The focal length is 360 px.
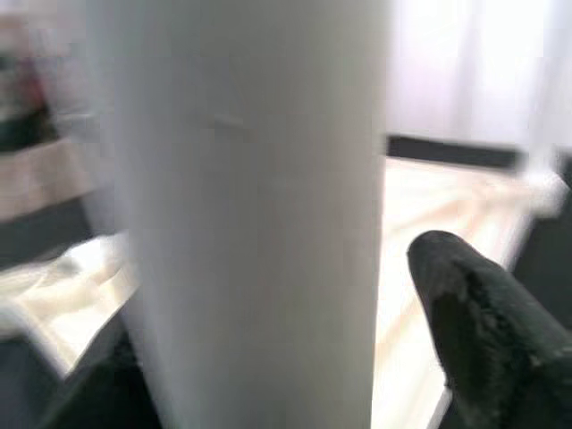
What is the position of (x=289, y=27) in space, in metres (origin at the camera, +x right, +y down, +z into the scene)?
(0.000, -0.025, 0.050)

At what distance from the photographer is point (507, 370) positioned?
0.06 metres

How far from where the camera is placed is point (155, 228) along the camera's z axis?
2.27 inches

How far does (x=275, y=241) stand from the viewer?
5.7 cm

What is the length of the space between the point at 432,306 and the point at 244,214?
0.05 meters

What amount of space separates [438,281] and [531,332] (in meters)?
0.02

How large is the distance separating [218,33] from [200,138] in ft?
0.05

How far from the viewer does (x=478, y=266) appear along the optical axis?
7.2 centimetres

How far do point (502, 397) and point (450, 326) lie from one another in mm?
15

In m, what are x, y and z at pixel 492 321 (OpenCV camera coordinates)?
(0.035, 0.019, 0.062)

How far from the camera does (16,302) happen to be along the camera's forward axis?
30.1cm

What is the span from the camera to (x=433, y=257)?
0.277 feet

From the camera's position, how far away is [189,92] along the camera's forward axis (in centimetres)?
5.1

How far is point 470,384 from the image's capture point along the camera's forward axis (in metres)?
0.07

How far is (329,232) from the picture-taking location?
60mm

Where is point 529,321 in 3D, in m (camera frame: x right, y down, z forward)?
(0.039, 0.018, 0.059)

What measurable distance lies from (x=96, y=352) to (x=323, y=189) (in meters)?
0.05
